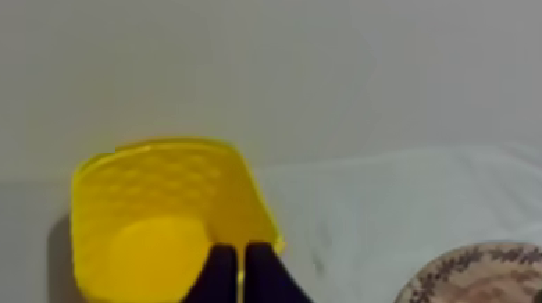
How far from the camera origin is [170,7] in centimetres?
62.2

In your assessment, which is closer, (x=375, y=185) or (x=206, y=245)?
(x=206, y=245)

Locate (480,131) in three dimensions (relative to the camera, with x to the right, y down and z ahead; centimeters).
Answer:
(33.7, -3.2, 81.9)

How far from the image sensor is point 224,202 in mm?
626

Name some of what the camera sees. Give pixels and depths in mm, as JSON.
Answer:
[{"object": "basket", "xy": [161, 220], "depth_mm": 655}]

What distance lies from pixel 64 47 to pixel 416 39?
463 millimetres

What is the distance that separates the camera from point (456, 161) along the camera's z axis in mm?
793

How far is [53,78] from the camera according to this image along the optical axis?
2.086 feet

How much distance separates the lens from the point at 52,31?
60.4 centimetres

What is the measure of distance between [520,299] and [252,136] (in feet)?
1.36

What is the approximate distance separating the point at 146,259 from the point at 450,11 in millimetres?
515

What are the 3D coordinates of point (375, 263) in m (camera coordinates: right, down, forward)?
(0.126, 0.132, 0.623)

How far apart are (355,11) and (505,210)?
343 mm

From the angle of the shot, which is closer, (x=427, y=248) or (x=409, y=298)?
(x=409, y=298)

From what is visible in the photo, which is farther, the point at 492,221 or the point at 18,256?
the point at 492,221

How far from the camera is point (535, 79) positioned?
0.79 metres

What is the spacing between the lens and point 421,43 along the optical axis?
2.346 feet

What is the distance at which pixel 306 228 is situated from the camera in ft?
2.18
